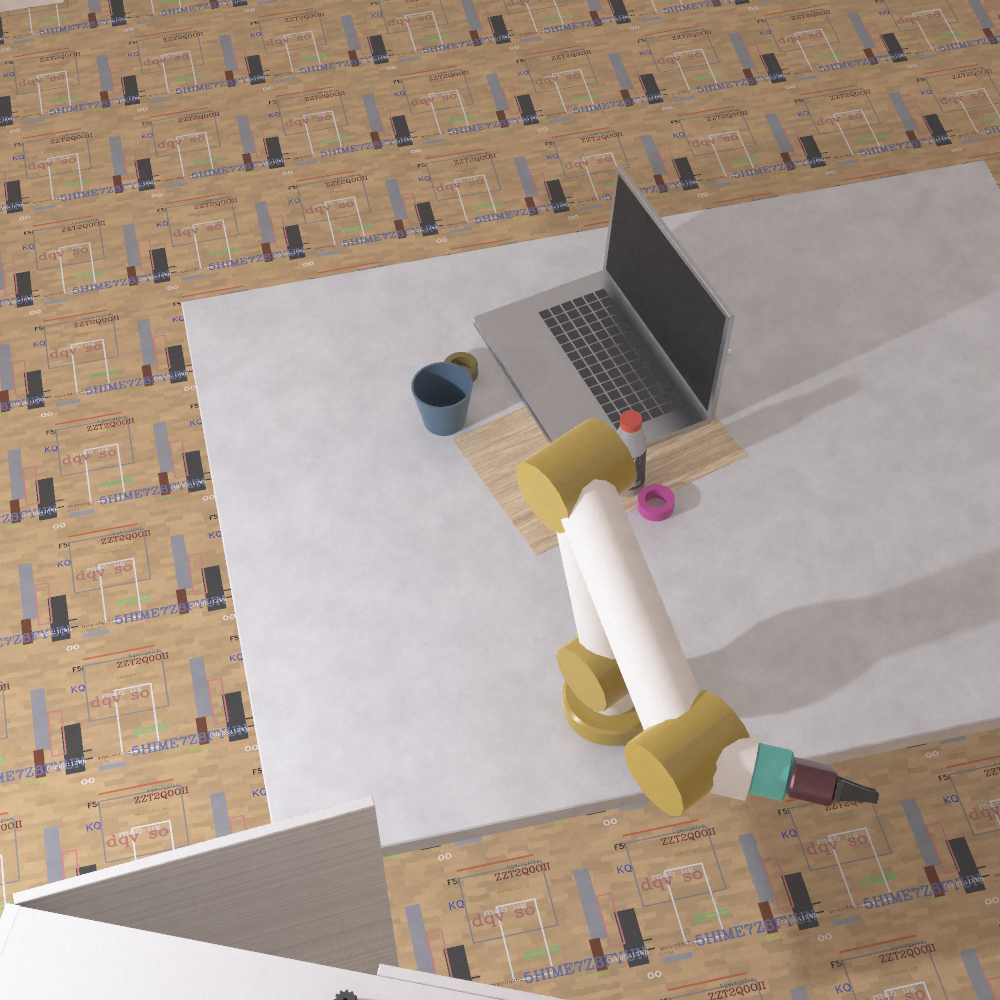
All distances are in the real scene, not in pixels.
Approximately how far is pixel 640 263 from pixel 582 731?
0.759 metres

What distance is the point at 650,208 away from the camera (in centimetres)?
296.1

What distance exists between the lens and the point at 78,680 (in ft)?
11.467

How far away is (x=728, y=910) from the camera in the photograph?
3.199 metres

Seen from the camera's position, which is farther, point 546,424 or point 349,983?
point 546,424

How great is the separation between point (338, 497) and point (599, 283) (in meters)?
0.552

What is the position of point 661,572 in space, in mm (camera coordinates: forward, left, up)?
(2833, -222, -100)

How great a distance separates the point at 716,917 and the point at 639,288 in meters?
0.978

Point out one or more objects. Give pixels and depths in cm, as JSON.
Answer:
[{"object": "cup", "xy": [442, 397], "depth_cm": 301.9}]

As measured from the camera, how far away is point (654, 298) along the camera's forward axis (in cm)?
303.2

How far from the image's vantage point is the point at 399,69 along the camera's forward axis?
14.588 feet

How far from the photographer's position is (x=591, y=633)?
2.537 meters

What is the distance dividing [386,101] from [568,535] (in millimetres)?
2227

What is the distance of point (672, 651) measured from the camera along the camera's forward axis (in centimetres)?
227.1

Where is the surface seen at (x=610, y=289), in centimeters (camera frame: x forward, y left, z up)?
(314.8, -16.9, 32.1)

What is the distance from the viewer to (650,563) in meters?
2.842

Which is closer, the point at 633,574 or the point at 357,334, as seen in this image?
the point at 633,574

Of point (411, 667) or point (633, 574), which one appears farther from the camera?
point (411, 667)
